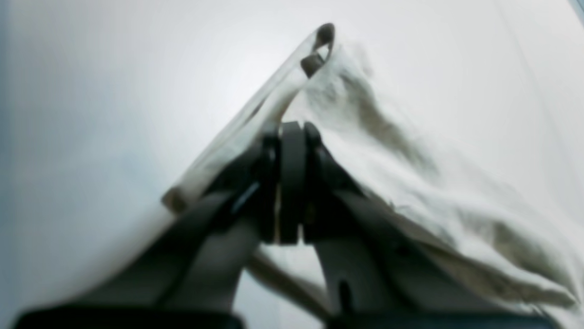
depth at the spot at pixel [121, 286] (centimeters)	5
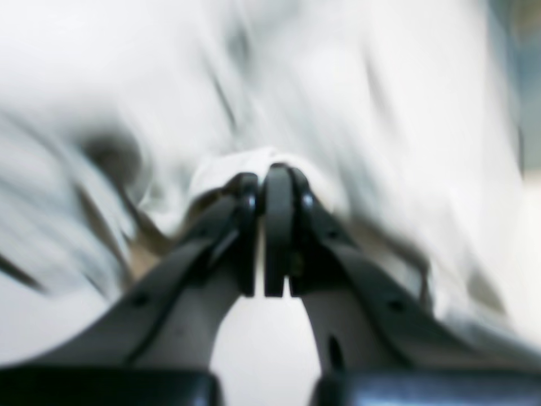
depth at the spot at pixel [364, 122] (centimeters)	32
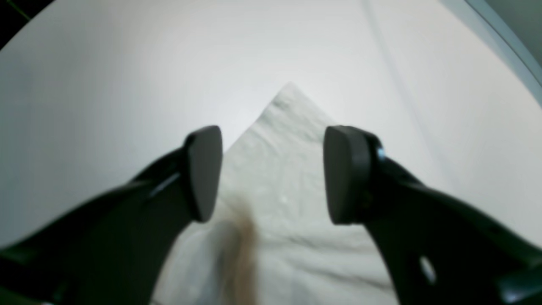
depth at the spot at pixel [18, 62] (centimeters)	18
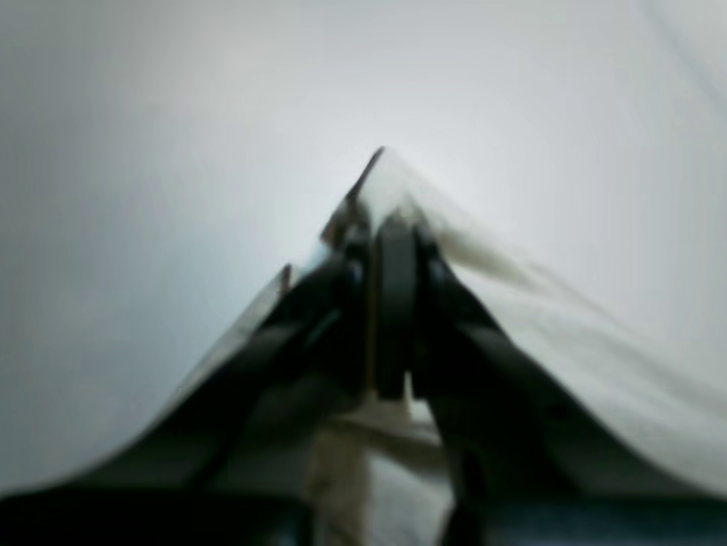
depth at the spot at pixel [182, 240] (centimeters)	15
